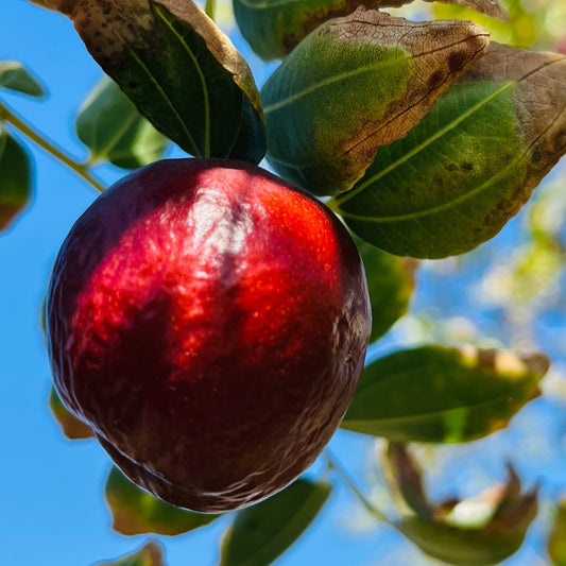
the depth at the point at [347, 141], in centimetres? 14.0 cm
Checking: how far is the green leaf located at [359, 93] from my camera right now, in centimetres? 13.6 cm
I want to know how far the dark red fruit located at [209, 328] is from the camera. Answer in centimetres. 13.1 cm
